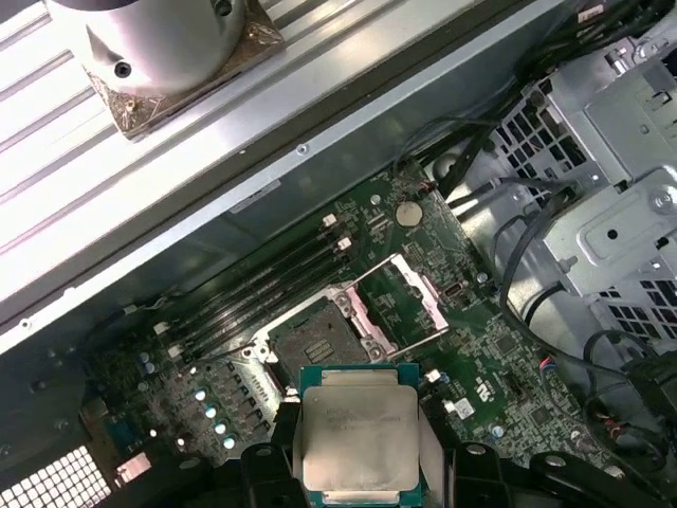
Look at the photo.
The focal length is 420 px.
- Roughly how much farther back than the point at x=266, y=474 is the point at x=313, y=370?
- Approximately 56 millimetres.
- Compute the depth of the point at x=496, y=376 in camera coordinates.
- Approximately 315 millimetres.
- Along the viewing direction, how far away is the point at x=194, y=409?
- Approximately 317 millimetres.
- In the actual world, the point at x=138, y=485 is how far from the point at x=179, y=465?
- Approximately 10 millimetres.
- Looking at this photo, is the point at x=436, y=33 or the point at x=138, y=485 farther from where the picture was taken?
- The point at x=436, y=33.
